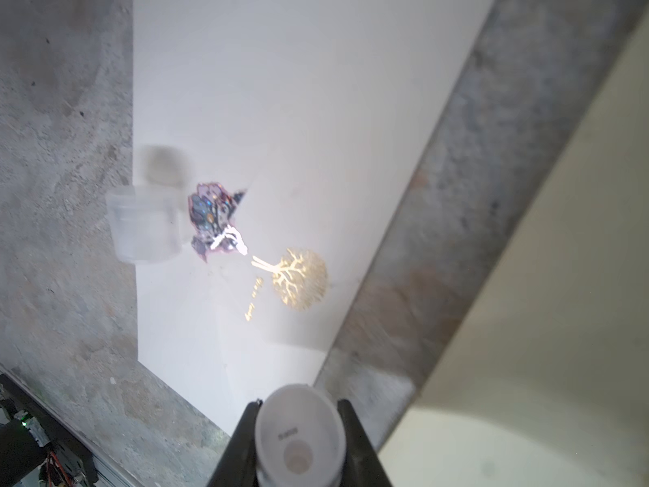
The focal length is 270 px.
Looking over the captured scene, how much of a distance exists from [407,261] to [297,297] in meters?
0.044

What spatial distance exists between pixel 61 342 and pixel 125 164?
0.677 feet

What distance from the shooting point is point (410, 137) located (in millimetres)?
81

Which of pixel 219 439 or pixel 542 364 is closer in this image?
pixel 542 364

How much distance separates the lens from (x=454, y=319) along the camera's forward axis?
9.0 cm

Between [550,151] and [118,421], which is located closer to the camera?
[550,151]

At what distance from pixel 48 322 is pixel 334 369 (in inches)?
10.60

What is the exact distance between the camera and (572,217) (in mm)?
71

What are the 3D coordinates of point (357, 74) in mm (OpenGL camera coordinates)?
(8, 44, -81)

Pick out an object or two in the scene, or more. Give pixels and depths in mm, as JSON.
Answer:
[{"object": "card", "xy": [296, 126], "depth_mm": 90}]

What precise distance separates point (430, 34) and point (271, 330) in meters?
0.108

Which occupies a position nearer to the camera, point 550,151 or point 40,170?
point 550,151

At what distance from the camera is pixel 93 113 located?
0.121 meters

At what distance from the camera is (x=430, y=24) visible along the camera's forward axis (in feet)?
0.239

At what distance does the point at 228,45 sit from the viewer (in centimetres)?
9.0

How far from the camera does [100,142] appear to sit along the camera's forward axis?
0.125 metres

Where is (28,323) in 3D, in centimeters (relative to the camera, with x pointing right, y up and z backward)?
(-29.3, -7.3, -23.2)

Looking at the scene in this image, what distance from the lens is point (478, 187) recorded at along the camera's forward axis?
7.9cm
